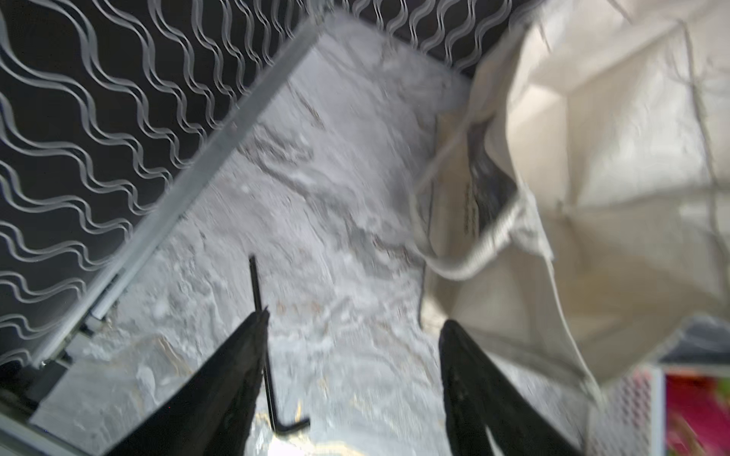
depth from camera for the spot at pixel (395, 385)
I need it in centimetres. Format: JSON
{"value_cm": 32.8}
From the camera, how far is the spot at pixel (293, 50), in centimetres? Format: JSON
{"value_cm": 49.6}
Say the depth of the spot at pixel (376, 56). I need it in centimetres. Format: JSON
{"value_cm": 57.8}
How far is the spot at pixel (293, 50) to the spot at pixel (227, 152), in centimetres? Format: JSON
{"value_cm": 23.4}
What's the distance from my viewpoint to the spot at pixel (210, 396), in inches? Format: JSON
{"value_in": 2.4}
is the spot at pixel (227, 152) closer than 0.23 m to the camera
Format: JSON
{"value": false}
